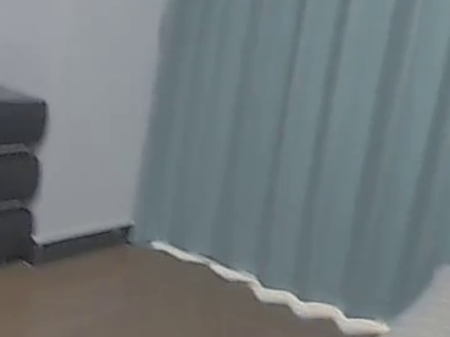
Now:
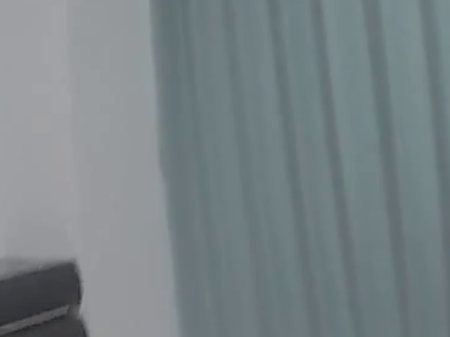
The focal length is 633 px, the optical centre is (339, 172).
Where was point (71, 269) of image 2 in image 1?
[41, 109]
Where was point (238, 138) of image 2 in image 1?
[245, 27]
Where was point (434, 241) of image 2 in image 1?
[407, 190]
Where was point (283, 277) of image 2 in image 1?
[249, 178]
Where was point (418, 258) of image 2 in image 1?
[386, 201]
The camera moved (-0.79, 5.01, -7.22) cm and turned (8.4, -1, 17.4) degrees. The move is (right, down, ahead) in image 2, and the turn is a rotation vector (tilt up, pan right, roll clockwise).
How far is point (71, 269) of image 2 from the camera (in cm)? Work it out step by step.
Same point in image 1: (41, 109)
Lens distortion: too large to triangulate
Depth ~ 198.8 cm
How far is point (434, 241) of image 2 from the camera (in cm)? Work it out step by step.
Same point in image 1: (407, 190)
Lens distortion: small
Without the rotation = (407, 190) rotated by (-8.4, 1, -17.4) degrees = (435, 259)
Parallax in y = 259 - 241 = 18 px
Pixels from centre = 259 - 172 = 87 px
Depth = (focal length * move down - pixels from centre * move ahead) / parallax = (633 * 5.01 - 87 * (-7.22)) / 18 = (3171.33 - (-628.14)) / 18 = 3799.47 / 18 = 211.1 cm
